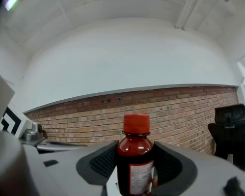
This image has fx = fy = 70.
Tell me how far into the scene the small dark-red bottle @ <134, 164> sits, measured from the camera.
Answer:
about 68 millimeters
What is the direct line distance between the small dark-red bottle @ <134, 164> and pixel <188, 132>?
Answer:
about 1008 millimeters
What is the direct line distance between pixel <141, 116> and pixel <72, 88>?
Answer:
about 923 millimeters
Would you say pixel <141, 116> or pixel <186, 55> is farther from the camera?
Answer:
pixel <186, 55>
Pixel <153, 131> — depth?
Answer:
about 686 millimeters
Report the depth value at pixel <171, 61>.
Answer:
about 750 millimeters
